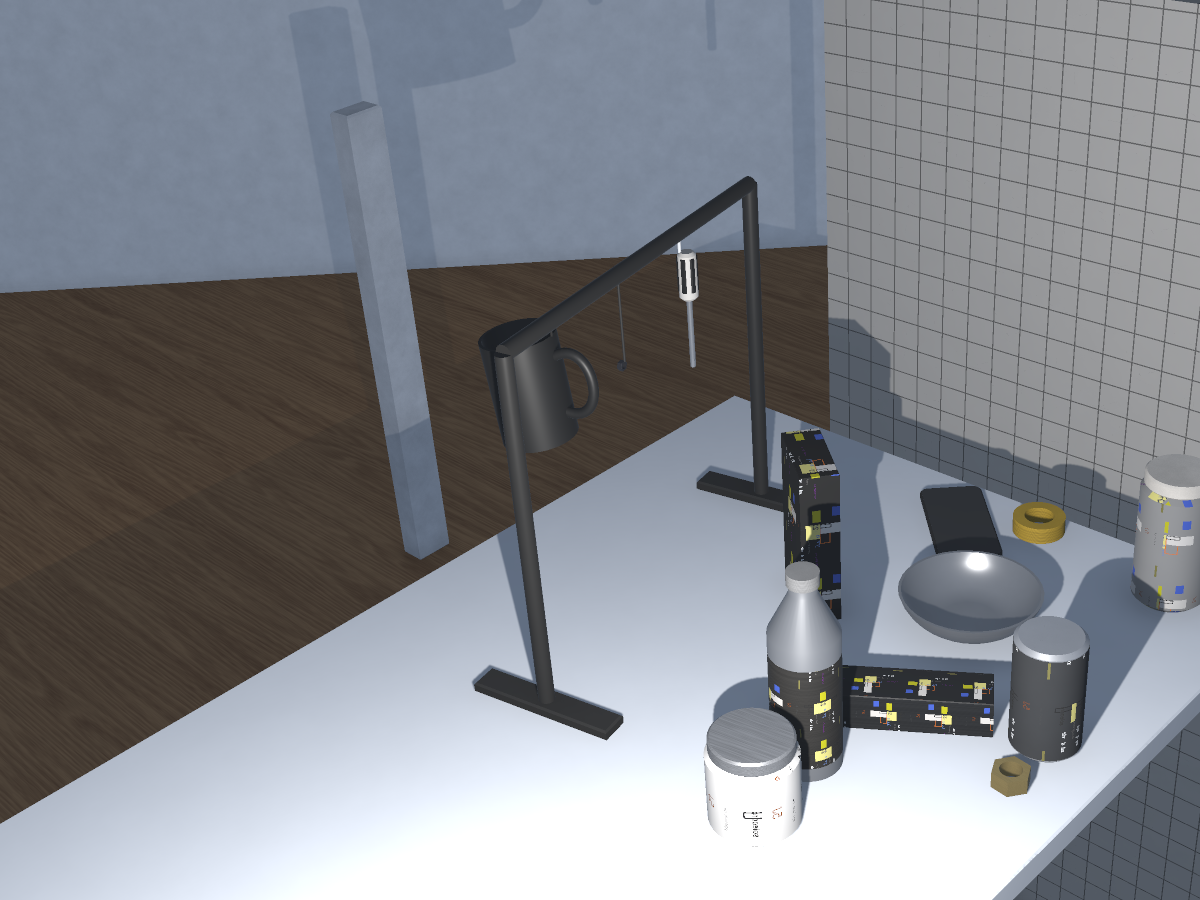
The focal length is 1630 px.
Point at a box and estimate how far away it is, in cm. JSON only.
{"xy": [918, 700], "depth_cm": 151.2}
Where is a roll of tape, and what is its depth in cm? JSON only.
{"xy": [1041, 530], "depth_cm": 177.4}
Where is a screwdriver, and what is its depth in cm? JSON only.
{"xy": [688, 290], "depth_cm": 163.5}
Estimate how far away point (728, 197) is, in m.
1.670
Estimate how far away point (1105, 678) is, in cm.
157.7
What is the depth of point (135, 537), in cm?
360.3
